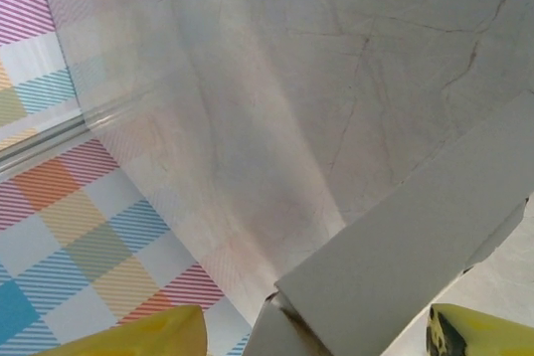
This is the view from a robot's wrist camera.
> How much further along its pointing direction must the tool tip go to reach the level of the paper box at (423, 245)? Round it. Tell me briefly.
2 centimetres in the pointing direction.
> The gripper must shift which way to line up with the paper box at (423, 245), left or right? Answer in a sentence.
For the paper box at (423, 245), it's right.
